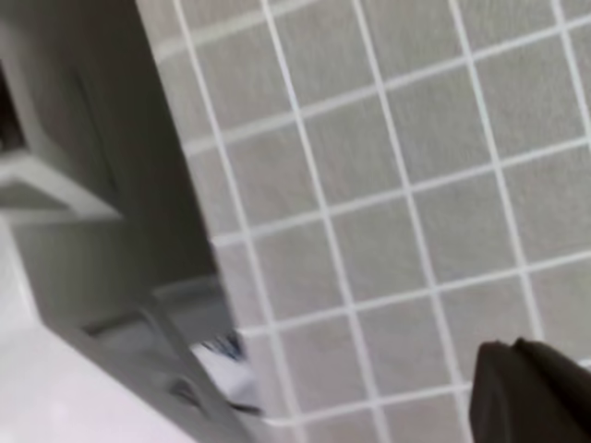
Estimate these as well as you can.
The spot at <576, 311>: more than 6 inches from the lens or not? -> Yes
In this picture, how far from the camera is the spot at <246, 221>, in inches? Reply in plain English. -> The spot at <246, 221> has a depth from the camera of 11.1 inches.
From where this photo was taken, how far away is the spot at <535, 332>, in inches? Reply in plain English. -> In this image, the depth of the spot at <535, 332> is roughly 10.5 inches.
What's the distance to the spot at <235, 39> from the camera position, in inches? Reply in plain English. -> Along the camera's viewing axis, the spot at <235, 39> is 10.6 inches out.
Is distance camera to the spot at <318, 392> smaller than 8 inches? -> No
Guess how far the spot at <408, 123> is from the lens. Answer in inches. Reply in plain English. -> The camera is separated from the spot at <408, 123> by 10.4 inches.
